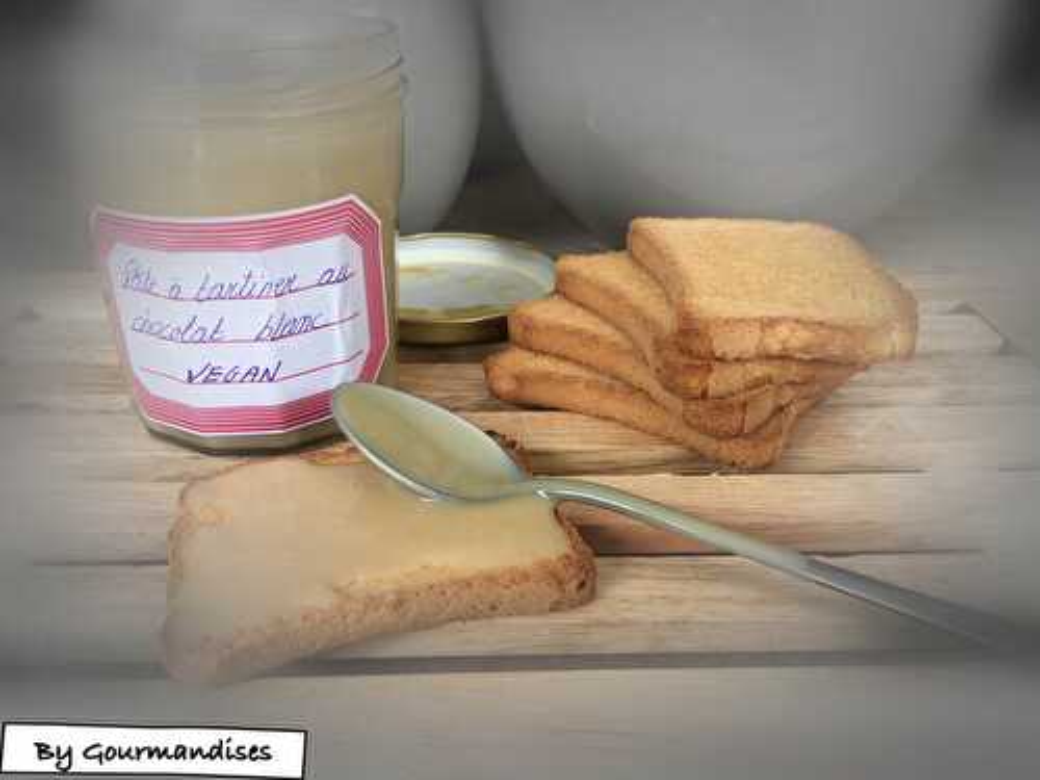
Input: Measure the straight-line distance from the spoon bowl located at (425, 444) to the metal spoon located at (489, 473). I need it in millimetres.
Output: About 18mm.
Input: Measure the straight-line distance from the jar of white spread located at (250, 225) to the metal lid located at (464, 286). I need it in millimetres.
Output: About 130mm.
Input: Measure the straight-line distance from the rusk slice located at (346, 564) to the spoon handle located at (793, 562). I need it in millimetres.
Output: About 91mm.
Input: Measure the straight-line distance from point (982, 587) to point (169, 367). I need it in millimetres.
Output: About 191mm.
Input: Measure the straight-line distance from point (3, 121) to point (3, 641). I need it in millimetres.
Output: About 138mm.
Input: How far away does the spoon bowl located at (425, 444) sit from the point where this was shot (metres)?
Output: 0.369m.
